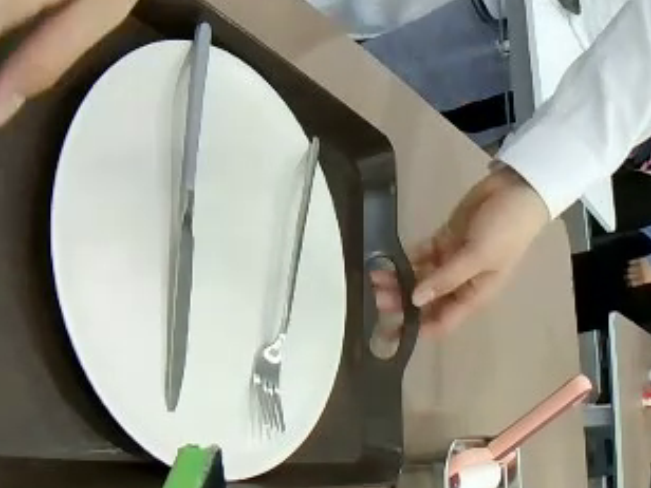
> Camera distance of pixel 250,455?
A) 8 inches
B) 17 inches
B
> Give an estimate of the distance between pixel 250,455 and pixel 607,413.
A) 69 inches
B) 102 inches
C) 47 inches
A
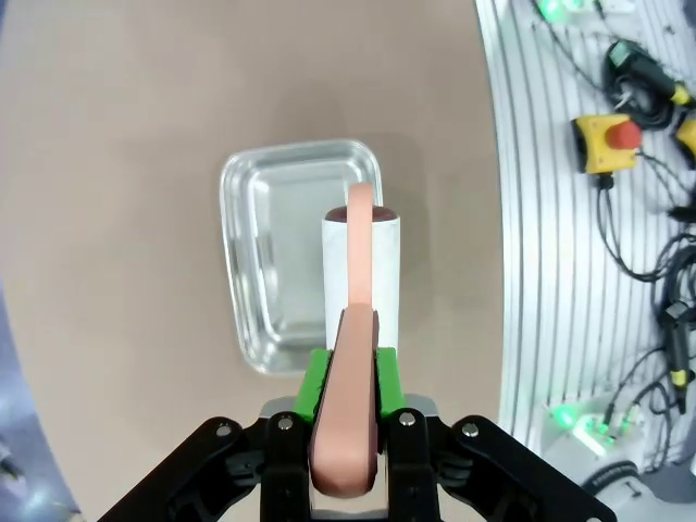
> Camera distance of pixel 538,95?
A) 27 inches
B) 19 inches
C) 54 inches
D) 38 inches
B
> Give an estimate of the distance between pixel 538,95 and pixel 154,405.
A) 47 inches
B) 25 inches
B
